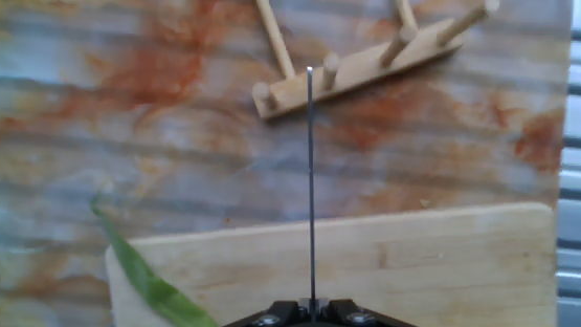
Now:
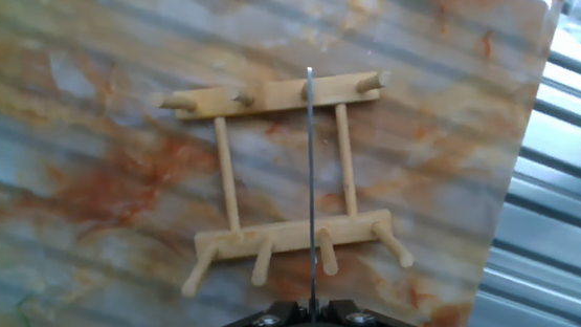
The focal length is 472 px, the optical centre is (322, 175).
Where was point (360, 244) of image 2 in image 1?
[427, 67]
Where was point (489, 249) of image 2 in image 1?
[571, 42]
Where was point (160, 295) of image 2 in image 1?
[231, 168]
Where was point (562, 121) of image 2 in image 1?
out of view
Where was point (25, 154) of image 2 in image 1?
[62, 48]
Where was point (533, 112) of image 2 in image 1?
out of view
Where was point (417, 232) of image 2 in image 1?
[487, 40]
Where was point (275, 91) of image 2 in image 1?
out of view
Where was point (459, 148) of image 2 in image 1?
out of view
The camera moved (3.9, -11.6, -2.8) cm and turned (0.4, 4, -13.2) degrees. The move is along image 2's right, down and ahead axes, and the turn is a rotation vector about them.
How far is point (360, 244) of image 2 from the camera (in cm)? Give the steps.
Match in image 1: (427, 67)
Lens distortion: small
With the camera's turn undone = (427, 67) rotated by (-0.4, -4, 13.2) degrees = (414, 95)
Shift in y = 95 − 244 = -149 px
Pixels from centre = 95 − 175 = -80 px
Depth = (focal length × move down − pixels from centre × move ahead) ÷ shift = (472 × (-11.6) − (-80) × (-2.8)) ÷ (-149) = (-5475.2 − 224) ÷ (-149) = -5699.2 ÷ (-149) = 38.2 cm
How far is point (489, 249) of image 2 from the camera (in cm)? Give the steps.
Match in image 1: (571, 42)
Lens distortion: small
With the camera's turn undone = (571, 42) rotated by (-0.4, -4, 13.2) degrees = (552, 105)
Shift in y = 105 − 249 = -144 px
Pixels from centre = 105 − 175 = -70 px
Depth = (focal length × move down − pixels from centre × move ahead) ÷ shift = (472 × (-11.6) − (-70) × (-2.8)) ÷ (-144) = (-5475.2 − 196) ÷ (-144) = -5671.2 ÷ (-144) = 39.4 cm
